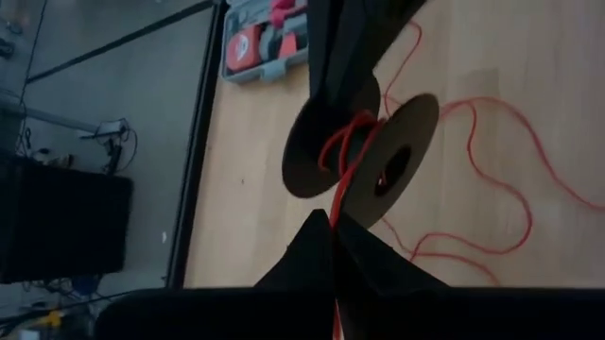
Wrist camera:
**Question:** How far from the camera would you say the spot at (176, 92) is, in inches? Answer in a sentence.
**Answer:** The distance from the camera to the spot at (176, 92) is 77.5 in.

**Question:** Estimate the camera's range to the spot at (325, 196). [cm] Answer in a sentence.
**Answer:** In camera coordinates, the spot at (325, 196) has a depth of 34.7 cm.

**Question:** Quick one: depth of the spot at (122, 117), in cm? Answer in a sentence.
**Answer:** The distance from the camera to the spot at (122, 117) is 228.5 cm.

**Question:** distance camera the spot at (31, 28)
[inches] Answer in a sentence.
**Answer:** The depth of the spot at (31, 28) is 149.8 in.

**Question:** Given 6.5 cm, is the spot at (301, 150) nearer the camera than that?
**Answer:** no

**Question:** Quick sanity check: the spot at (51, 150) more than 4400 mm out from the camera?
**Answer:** no

